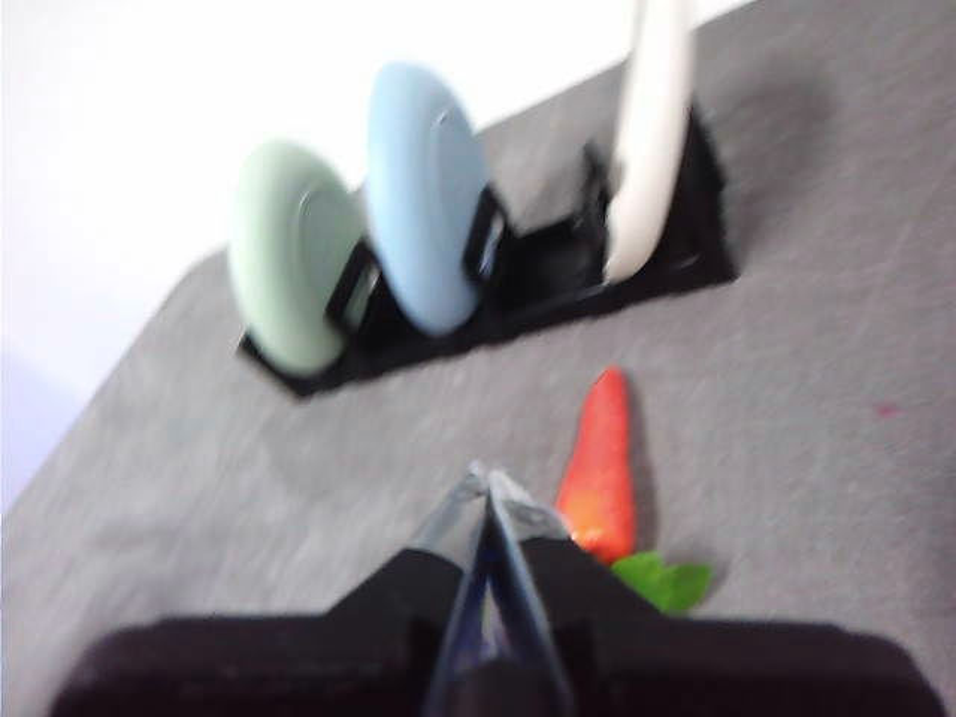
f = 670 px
<question>Tell me where the carrot is, measured from the fingertips: x, y, z in inches, camera axes x right, y down, z forward.</question>
<answer>(2.1, 1.8, 8.4)</answer>
